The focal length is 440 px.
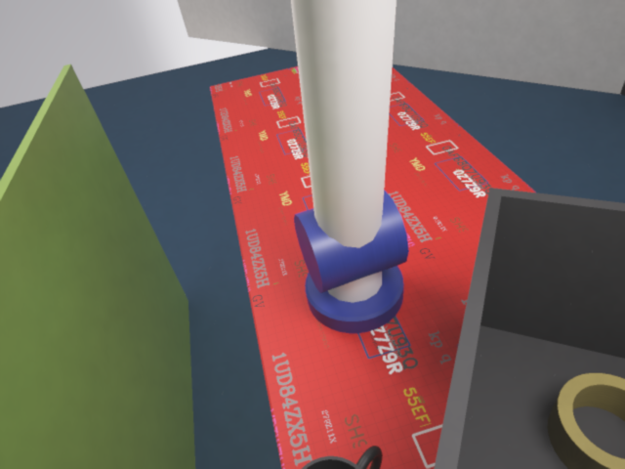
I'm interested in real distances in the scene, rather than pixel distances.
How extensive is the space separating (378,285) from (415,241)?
154 mm

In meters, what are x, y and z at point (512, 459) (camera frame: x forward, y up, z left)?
(0.460, -0.238, -0.211)

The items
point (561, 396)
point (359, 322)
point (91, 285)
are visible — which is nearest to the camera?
point (561, 396)

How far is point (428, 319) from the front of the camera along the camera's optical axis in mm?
608

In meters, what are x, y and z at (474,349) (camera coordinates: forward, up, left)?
(0.321, -0.085, -0.119)

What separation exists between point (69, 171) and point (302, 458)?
0.876 m

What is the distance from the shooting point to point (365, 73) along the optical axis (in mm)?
358

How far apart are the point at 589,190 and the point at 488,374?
1983 mm

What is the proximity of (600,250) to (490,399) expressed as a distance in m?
0.207

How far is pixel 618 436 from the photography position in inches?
18.24

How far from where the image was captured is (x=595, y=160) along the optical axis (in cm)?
228.3

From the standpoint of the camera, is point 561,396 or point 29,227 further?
point 29,227

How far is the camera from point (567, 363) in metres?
0.530

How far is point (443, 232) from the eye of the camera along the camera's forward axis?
0.735 m

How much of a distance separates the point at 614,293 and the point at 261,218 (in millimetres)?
563

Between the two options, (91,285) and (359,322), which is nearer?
(359,322)

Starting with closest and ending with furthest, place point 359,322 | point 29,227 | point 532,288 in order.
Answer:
point 532,288 → point 359,322 → point 29,227

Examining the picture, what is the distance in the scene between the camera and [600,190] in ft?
6.913

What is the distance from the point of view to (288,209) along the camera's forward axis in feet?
2.751

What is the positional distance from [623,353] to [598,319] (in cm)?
6.3

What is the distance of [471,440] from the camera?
1.574 ft

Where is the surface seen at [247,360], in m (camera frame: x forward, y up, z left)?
(1.654, -0.476, 0.246)

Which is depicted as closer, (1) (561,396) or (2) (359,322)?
(1) (561,396)
